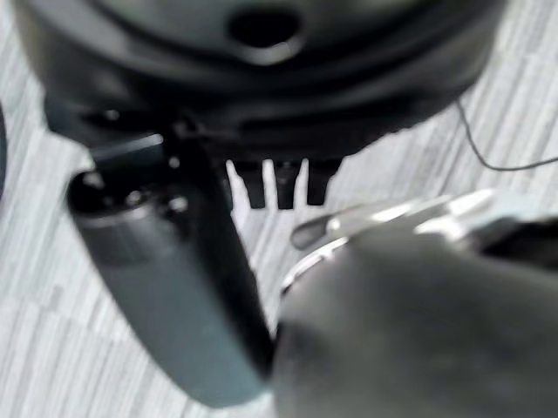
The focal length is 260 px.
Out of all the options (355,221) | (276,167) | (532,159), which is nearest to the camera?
(276,167)

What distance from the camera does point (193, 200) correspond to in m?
0.06

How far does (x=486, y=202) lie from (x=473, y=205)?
0.106ft

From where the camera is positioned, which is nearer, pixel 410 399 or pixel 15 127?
pixel 410 399

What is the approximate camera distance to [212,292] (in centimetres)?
6.4

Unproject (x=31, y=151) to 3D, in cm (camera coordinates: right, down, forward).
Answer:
(-63.3, -17.0, 67.2)

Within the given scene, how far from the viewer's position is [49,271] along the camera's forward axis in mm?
678

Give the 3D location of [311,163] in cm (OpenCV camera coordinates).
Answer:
(1.3, -2.2, 10.4)

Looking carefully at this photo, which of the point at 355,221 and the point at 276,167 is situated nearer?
the point at 276,167

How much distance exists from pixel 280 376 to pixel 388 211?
132mm

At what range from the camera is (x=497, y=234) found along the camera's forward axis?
113 millimetres

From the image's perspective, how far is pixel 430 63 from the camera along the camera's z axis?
51 mm

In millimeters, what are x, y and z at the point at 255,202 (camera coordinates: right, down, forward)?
(-13, -9, 146)

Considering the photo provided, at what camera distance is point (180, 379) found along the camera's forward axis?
0.252ft

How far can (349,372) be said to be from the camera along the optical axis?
0.242ft

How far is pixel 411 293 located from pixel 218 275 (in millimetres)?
66

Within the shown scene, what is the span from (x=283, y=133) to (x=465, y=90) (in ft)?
0.15

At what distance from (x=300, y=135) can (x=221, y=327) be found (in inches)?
2.12

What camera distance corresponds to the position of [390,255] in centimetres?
11.4

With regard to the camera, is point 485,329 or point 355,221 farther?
point 355,221

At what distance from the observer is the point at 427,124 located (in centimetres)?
60.6

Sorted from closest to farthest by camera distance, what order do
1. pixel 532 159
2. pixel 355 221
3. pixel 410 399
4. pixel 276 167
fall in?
1. pixel 410 399
2. pixel 276 167
3. pixel 355 221
4. pixel 532 159

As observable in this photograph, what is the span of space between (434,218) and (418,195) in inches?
20.84
